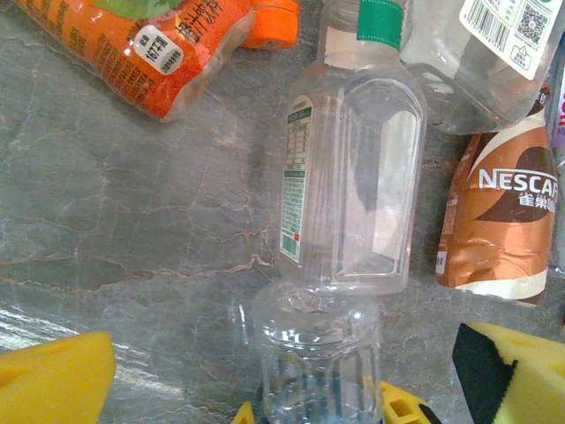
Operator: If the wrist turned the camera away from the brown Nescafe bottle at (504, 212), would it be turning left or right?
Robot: Left.
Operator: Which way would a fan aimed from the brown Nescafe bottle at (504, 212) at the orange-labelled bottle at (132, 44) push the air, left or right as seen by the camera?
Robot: Left.
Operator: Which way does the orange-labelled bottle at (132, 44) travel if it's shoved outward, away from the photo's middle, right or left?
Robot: Left.
